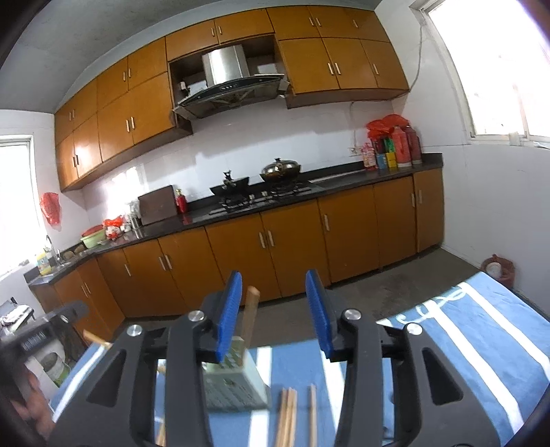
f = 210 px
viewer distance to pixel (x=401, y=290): 1.26m
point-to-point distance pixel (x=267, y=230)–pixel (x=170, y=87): 1.36m
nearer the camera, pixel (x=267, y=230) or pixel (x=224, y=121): Pixel (x=267, y=230)
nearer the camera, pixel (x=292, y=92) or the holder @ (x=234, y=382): The holder @ (x=234, y=382)
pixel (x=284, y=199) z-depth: 1.34m
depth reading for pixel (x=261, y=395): 0.24m
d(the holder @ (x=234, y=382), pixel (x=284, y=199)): 1.19m
